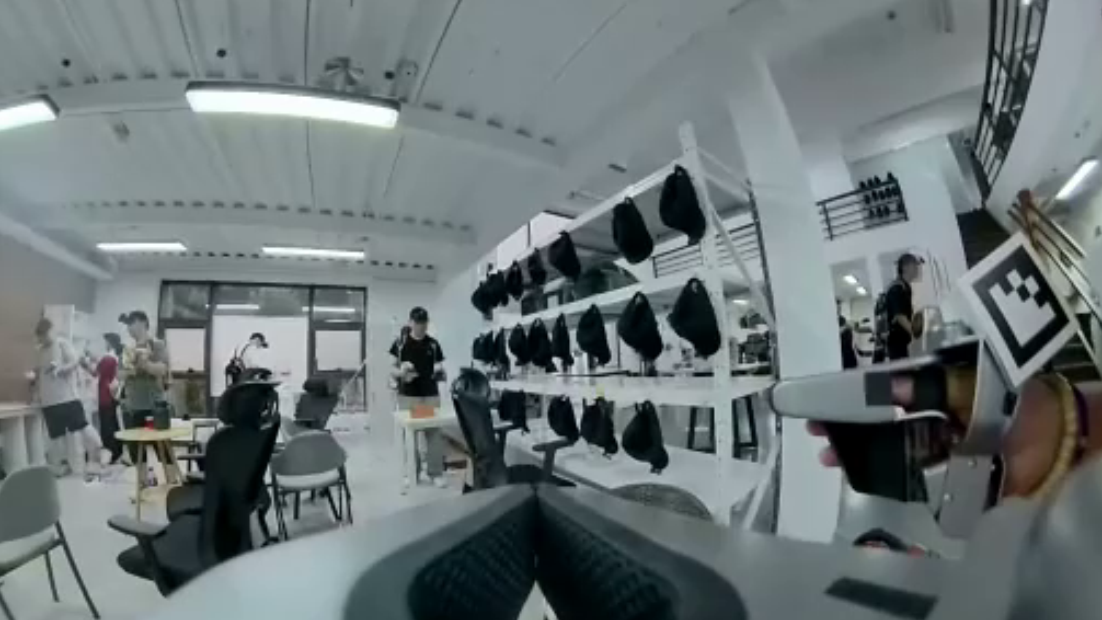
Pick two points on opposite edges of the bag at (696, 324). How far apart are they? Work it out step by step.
Physical span ≈ 21.2 cm
Endpoints: (681, 294), (711, 353)
Apparent span = √((711 − 681)² + (353 − 294)²) = 66 px
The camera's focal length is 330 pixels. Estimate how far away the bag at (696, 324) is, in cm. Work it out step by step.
Distance = focal length × physical span ÷ apparent span = 330 × 21.2 ÷ 66 = 106.0 cm
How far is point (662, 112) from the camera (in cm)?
178.3
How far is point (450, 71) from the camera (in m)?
1.683
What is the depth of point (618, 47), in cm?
154.1
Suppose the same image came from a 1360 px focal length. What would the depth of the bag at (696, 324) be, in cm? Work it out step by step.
Distance = focal length × physical span ÷ apparent span = 1360 × 21.2 ÷ 66 = 436.8 cm
